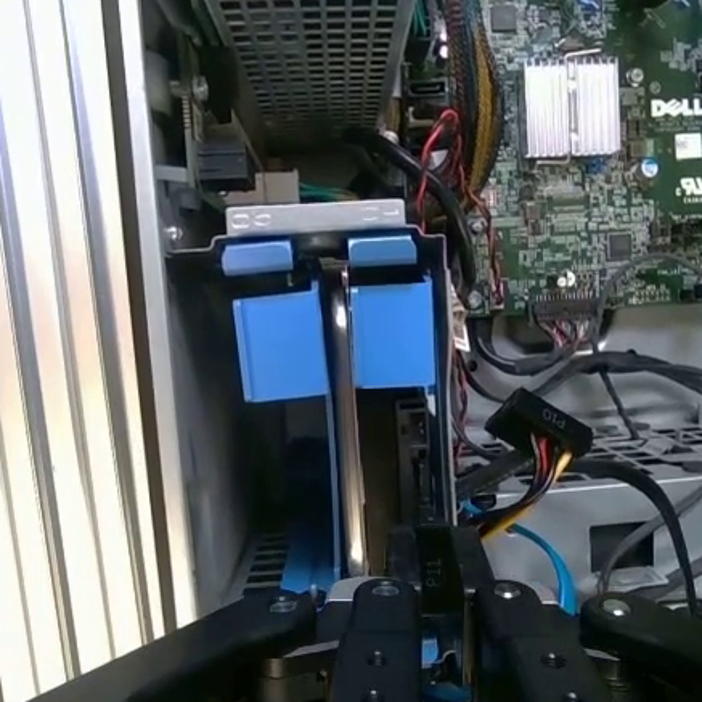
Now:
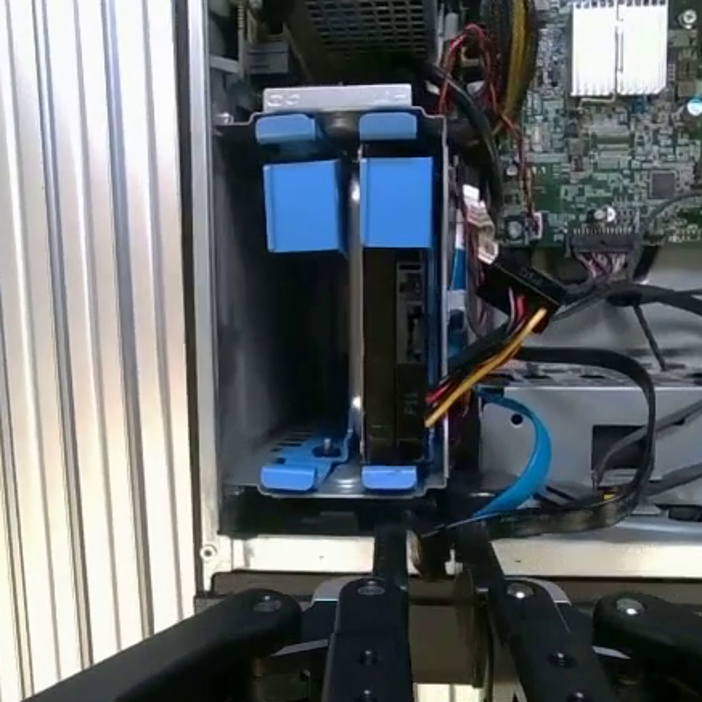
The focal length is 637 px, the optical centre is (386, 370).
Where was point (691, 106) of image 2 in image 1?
[646, 168]
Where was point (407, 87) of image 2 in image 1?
[398, 202]
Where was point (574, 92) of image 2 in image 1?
[529, 154]
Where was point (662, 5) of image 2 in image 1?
[612, 64]
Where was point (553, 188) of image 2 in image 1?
[511, 254]
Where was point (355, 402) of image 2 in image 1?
[354, 553]
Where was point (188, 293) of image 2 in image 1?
[152, 467]
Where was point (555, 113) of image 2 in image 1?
[508, 175]
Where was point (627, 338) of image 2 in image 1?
[590, 400]
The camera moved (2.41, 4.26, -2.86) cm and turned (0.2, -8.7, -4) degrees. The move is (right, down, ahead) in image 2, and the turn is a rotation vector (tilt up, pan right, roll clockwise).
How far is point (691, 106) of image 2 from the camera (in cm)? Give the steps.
In image 1: (646, 168)
Lens distortion: small
Without the rotation = (646, 168) rotated by (-0.2, 8.7, 4) degrees = (782, 178)
Parallax in x = 782 − 691 = 91 px
Pixels from centre = 782 − 386 = 396 px
Depth = (focal length × move right − pixels from centre × move ahead) ÷ parallax = (637 × 2.41 − 396 × (-2.86)) ÷ 91 = (1535.17 − (-1132.56)) ÷ 91 = 2667.73 ÷ 91 = 29.3 cm
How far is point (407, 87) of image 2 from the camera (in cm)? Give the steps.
In image 1: (398, 202)
Lens distortion: small
Without the rotation = (398, 202) rotated by (-0.2, 8.7, 4) degrees = (508, 206)
Parallax in y = 206 − 87 = 119 px
Pixels from centre = 206 − 370 = -164 px
Depth = (focal length × move down − pixels from centre × move ahead) ÷ parallax = (637 × 4.26 − (-164) × (-2.86)) ÷ 119 = (2713.62 − 469.04) ÷ 119 = 2244.58 ÷ 119 = 18.9 cm
